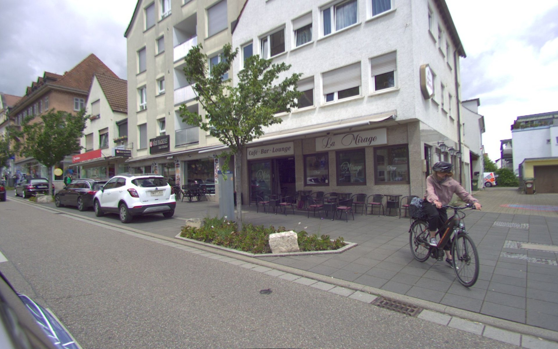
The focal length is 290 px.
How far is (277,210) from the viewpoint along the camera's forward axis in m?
11.7

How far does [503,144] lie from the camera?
44338 mm

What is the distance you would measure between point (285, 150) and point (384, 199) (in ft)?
15.9

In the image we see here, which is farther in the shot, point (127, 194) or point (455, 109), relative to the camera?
point (455, 109)

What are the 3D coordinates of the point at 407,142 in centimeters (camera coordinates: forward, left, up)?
(1007, -459, 104)

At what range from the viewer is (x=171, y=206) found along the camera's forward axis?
1027 centimetres

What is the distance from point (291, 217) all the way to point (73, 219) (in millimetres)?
7814

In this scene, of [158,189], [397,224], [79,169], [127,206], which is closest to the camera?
[397,224]

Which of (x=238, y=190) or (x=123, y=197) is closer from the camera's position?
(x=238, y=190)

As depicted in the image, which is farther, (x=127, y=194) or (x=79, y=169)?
(x=79, y=169)

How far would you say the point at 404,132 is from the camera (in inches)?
395

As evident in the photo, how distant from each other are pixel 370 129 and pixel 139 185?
330 inches

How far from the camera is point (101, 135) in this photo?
26425mm

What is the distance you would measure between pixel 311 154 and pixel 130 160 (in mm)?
15291

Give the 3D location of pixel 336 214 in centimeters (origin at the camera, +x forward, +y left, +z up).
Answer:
(1040, -223, -144)

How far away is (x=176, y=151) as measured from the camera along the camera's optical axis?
60.0ft

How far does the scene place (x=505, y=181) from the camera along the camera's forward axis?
39090 millimetres

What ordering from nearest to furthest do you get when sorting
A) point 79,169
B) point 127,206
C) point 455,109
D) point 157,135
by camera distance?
point 127,206, point 455,109, point 157,135, point 79,169

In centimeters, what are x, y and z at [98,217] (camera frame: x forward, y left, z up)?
(1096, 666, -160)

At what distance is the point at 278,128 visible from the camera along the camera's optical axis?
1291 centimetres

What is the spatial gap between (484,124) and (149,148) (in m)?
31.9

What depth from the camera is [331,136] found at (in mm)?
11749

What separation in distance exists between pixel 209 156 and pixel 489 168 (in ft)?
148
